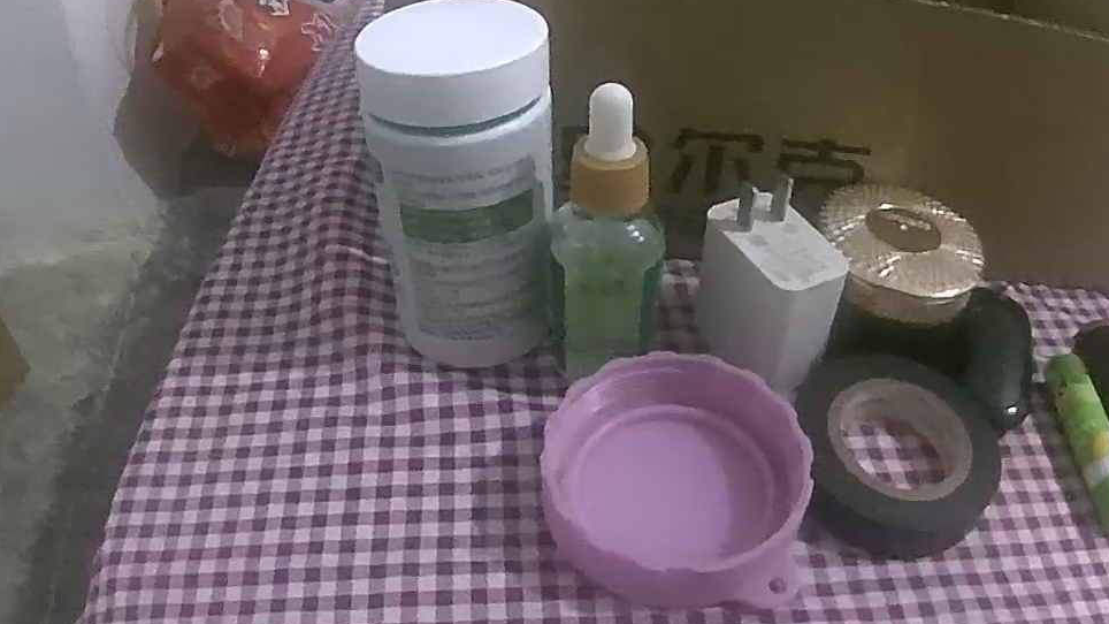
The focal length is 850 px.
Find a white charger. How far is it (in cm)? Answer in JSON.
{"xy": [771, 290], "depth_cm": 24.7}
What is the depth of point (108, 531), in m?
0.237
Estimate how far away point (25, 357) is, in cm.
94.0
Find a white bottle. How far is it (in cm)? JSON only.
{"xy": [460, 181], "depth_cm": 22.4}
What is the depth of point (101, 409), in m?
0.884
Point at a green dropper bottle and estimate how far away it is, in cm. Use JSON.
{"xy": [610, 250], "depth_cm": 23.8}
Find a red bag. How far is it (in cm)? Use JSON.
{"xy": [224, 43], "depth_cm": 91.8}
